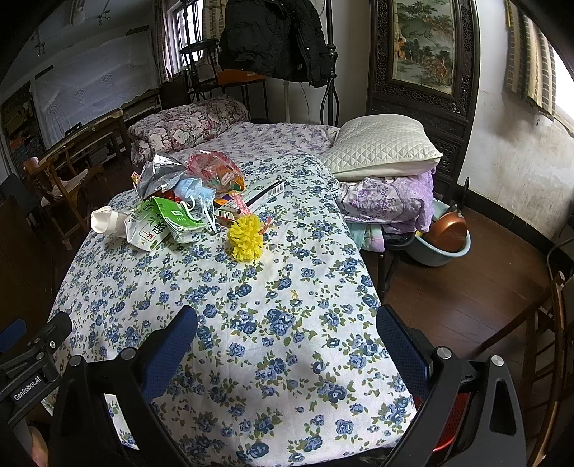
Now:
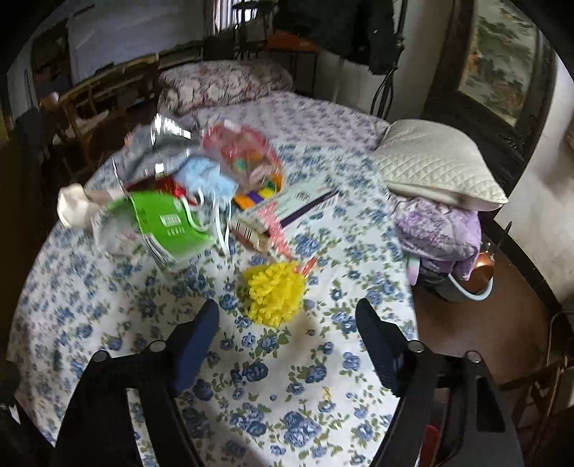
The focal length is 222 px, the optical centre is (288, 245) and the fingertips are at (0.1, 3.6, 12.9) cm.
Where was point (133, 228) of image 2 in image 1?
[151, 227]
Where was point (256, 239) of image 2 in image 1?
[232, 216]
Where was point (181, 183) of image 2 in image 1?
[179, 193]
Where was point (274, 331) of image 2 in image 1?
[252, 265]
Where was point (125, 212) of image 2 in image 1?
[147, 213]
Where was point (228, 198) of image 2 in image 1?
[210, 199]
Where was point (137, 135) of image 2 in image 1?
[145, 168]
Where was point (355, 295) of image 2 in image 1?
[304, 236]
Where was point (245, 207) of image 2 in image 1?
[222, 204]
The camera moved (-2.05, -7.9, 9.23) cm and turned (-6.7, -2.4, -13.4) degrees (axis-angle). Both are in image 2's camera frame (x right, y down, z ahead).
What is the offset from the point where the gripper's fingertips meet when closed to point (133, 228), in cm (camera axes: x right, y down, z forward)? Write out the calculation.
In image 1: (151, 227)
Lens distortion: too large to triangulate
Estimated depth ≈ 15.6 cm
Right of the camera ≈ -13.3 cm
Down from the camera ≈ -1.4 cm
Offset = (right, down, depth) - fingertips = (-13.3, -1.4, 15.6) - (0.1, 3.6, 12.9) = (-13.4, -5.0, 2.7) cm
Between the fingers? no
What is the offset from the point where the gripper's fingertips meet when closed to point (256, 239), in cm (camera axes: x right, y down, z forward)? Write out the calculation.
In image 1: (232, 216)
Lens distortion: small
Corrected for the turn = (232, 216) rotated by (6.7, 2.4, 13.4) degrees = (252, 178)
Parallax in y = 178 - 239 = -61 px
Pixels from centre = 178 - 245 = -67 px
Depth = (focal length × move down - pixels from centre × move ahead) / parallax = (222 × (-7.9) - (-67) × 9.23) / (-61) = (-1753.8 - (-618.41)) / (-61) = -1135.39 / (-61) = 18.6 cm
Right of the camera = (x - centre x) × depth / focal length = (256 - 288) × 18.6 / 222 = -2.7 cm
Down from the camera = (y - centre y) × depth / focal length = (239 - 245) × 18.6 / 222 = -0.5 cm
Offset = (right, down, depth) - fingertips = (-2.7, -0.5, 18.6) - (0.1, 3.6, 12.9) = (-2.8, -4.1, 5.7) cm
Between the fingers? no
